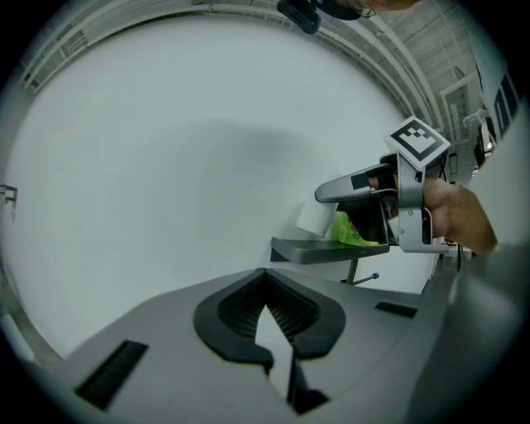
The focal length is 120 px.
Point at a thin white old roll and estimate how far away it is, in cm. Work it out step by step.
Pixel: (315, 219)
Opposite edges: (302, 208), (331, 221)
Span in pixels = sqrt((331 - 302)**2 + (221 - 208)**2) = 32 px
Real span ~ 5.1 cm
Depth = focal length * real span / span in pixels = 120 * 5.1 / 32 = 19.1 cm
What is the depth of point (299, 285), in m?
0.076
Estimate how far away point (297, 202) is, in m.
0.256
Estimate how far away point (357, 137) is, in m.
0.333
